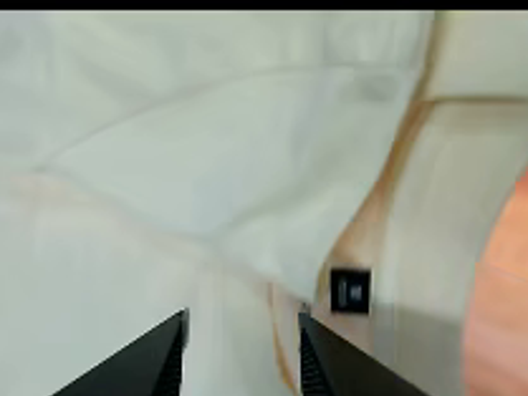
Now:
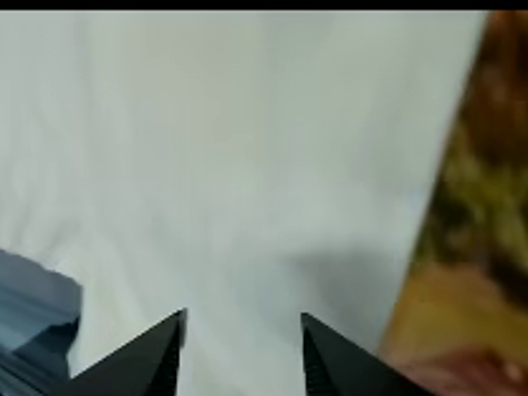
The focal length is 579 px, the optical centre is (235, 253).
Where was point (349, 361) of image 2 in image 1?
on the gripper
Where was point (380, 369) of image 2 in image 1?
on the gripper
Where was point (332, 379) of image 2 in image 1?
on the gripper
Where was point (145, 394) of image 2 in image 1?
on the gripper
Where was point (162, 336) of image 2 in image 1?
on the gripper
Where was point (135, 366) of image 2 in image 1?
on the gripper
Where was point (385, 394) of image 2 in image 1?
on the gripper
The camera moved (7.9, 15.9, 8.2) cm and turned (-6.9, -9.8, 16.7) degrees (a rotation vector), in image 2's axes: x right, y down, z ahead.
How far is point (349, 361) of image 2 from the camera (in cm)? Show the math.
Same point in image 1: it moves with the camera, so can't triangulate
Depth ≈ 13.1 cm
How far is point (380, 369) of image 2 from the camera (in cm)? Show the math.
Same point in image 1: it moves with the camera, so can't triangulate
Depth ≈ 12.7 cm
